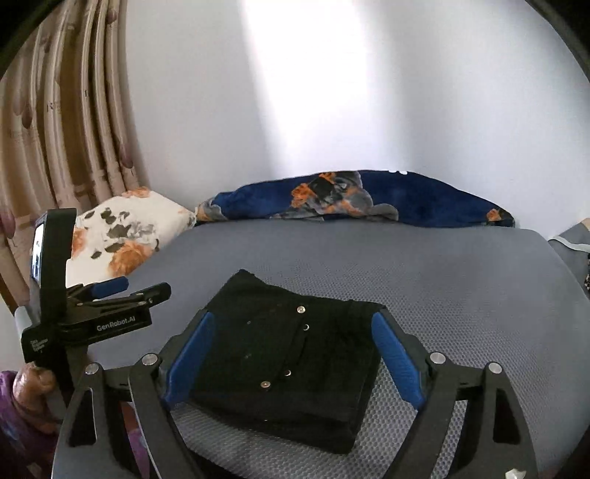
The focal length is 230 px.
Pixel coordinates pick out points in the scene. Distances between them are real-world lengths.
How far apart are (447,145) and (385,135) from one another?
0.179 meters

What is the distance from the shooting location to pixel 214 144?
28.62 inches

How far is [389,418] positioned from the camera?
0.172 metres

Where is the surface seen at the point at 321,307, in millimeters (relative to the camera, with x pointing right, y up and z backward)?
(33, -72, -279)

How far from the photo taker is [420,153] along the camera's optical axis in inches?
20.08

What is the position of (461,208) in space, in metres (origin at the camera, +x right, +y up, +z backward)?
(0.422, 0.106, -0.459)

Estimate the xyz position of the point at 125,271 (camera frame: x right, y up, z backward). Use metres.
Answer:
(-0.510, -0.063, -0.543)

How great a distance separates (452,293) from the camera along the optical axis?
0.302 metres

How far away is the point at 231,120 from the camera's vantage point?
656mm

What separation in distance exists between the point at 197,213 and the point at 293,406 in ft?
2.506

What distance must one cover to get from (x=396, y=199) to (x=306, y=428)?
1.679 feet

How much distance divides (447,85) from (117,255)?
41.66 inches

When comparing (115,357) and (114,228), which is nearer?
(115,357)

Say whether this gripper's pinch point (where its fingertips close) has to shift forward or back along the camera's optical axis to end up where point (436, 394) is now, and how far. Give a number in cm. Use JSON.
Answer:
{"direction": "back", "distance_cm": 7.6}

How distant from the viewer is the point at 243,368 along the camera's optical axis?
8.94 inches

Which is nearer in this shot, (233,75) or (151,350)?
(151,350)

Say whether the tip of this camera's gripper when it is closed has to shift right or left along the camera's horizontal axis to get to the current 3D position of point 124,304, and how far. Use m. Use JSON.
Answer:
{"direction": "left", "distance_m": 0.140}

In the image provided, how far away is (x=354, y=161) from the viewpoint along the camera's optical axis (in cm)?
59.8

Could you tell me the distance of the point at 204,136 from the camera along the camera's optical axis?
71.9 centimetres

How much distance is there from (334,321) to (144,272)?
1.822 feet

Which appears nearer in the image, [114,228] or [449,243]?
[449,243]

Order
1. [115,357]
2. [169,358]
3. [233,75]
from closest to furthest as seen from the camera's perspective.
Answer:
[169,358], [115,357], [233,75]

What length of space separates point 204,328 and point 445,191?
602 mm

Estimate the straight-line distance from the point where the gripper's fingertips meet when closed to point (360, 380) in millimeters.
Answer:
127

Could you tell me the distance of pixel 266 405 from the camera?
0.184m

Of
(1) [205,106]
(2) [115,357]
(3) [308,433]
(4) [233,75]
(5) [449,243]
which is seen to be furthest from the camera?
(1) [205,106]

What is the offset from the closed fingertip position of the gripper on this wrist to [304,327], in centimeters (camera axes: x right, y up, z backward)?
(1.0, -5.6, -13.3)
